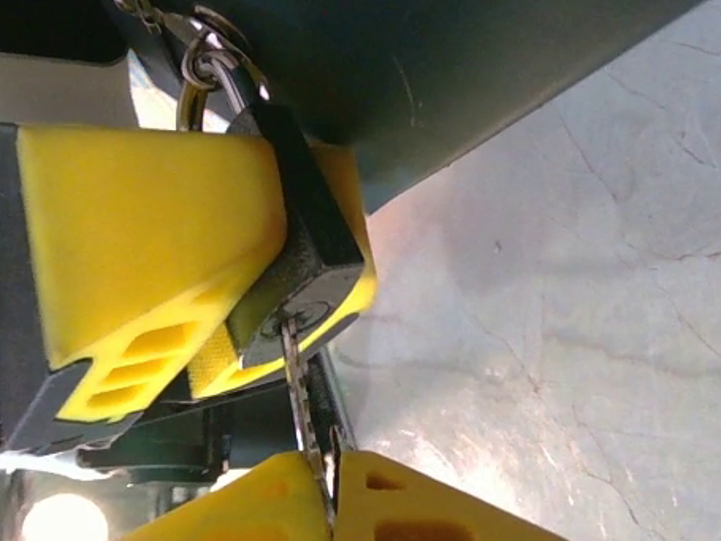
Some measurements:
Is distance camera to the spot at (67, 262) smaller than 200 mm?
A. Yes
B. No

A

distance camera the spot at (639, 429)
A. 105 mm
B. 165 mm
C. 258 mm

B

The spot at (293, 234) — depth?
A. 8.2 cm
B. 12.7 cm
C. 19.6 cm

A

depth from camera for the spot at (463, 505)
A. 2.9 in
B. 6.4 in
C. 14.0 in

A

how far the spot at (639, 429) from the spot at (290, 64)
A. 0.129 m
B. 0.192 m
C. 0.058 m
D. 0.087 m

A

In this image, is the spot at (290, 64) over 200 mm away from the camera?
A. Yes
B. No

B

